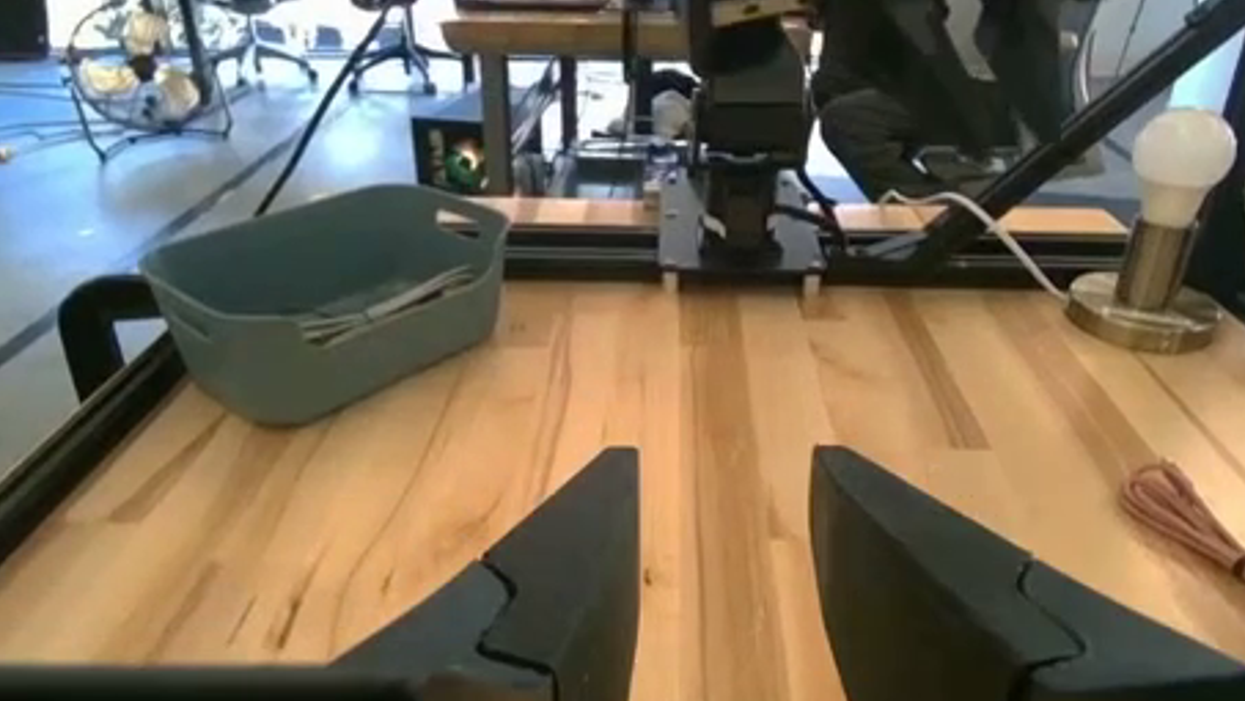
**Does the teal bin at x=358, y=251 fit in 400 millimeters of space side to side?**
yes

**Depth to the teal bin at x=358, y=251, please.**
Its depth is about 65.5 centimeters.

